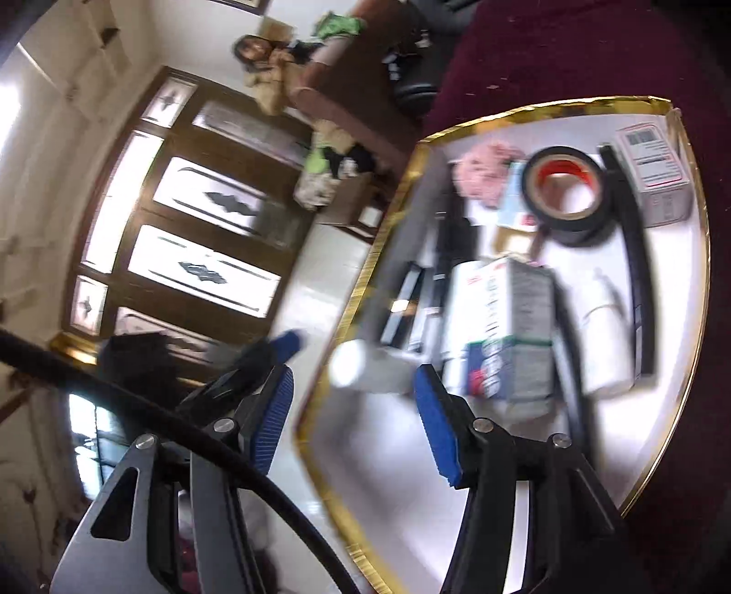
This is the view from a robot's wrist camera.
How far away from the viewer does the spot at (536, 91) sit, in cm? 16
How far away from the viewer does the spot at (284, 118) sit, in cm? 259
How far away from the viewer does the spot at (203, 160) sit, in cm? 235
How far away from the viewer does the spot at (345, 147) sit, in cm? 135
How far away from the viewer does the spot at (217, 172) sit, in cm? 245
